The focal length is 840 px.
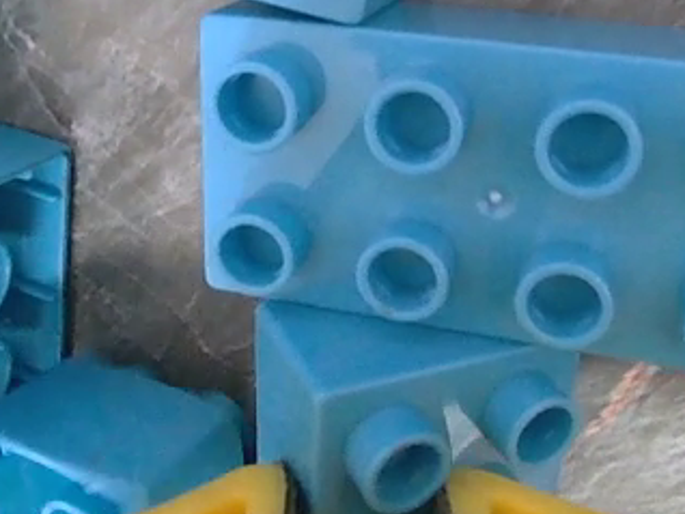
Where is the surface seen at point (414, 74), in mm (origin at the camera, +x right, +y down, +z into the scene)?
(7, -17, 78)

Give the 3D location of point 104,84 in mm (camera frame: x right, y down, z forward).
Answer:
(-32, -23, 112)

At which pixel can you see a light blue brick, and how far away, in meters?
[397,467], 0.085 meters

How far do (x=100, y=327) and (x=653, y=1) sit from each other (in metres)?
0.090

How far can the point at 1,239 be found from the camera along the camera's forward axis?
0.377 ft

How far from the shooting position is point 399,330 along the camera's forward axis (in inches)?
3.55

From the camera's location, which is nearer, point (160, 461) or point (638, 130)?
point (638, 130)

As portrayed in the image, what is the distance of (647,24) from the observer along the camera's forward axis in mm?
90

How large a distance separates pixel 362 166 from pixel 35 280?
0.196 ft

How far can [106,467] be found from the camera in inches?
4.21

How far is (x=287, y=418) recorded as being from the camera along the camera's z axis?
3.49 inches

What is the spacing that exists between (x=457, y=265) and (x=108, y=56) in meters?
0.056

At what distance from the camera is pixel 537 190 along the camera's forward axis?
0.081 metres

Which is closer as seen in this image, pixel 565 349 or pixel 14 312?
pixel 565 349

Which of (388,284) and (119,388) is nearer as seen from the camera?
(388,284)

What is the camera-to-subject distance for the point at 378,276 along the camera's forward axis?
0.088 m

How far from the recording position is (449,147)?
0.254ft

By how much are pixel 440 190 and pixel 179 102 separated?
0.141 feet
